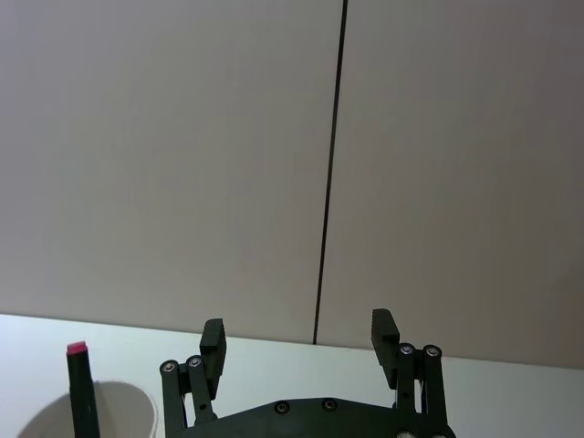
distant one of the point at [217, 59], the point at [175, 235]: the point at [175, 235]
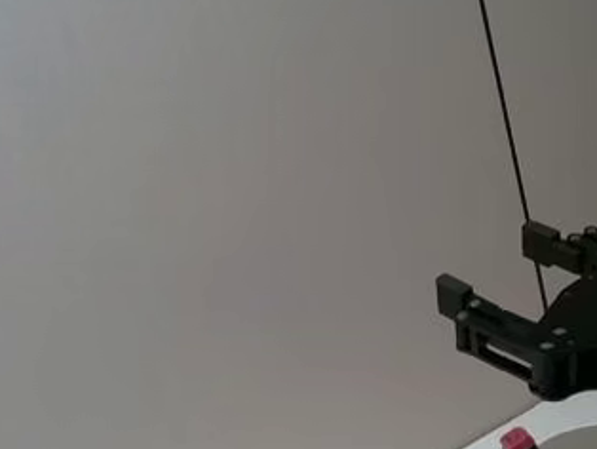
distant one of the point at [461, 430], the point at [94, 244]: the point at [461, 430]
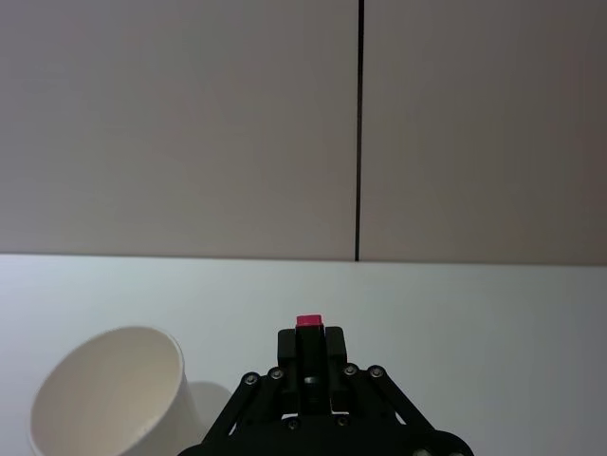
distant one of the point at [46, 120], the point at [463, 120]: the point at [46, 120]
